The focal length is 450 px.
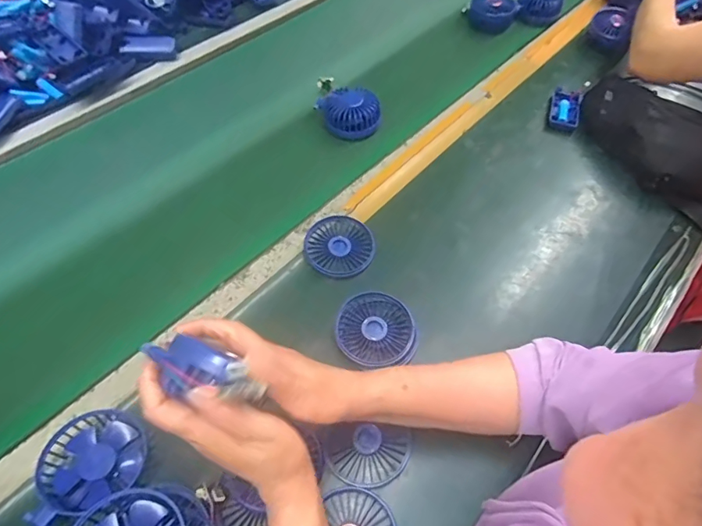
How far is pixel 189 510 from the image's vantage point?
1.330 feet

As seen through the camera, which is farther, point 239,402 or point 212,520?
point 212,520

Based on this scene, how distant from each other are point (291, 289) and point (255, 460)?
26.1cm

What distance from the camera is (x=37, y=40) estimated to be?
74.6cm

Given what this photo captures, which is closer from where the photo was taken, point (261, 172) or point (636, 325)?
point (636, 325)

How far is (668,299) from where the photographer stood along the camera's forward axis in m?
0.54

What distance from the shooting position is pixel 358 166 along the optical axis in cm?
76.4

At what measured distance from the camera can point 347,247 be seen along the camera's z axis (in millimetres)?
584

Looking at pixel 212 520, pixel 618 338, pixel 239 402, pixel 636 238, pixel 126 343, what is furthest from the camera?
pixel 126 343

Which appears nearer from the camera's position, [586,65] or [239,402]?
[239,402]

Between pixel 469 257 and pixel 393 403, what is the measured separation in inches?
10.76

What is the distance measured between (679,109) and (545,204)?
26.8 cm

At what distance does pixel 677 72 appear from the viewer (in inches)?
25.62

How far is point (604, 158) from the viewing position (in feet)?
2.18

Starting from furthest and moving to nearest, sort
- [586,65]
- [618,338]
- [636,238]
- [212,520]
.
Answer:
[586,65], [636,238], [618,338], [212,520]

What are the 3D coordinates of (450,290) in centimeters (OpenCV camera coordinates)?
(12.8, 3.5, 57.0)

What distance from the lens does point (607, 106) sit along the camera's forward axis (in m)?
0.68

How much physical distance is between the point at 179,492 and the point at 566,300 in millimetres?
472

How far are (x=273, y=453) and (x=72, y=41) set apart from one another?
0.76 meters

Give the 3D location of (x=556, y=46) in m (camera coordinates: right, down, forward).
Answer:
(0.378, -0.397, 0.809)

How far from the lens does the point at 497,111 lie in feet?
2.38

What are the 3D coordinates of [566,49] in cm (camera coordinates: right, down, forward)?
(38.9, -38.4, 79.3)

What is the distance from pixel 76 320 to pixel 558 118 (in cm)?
78.4
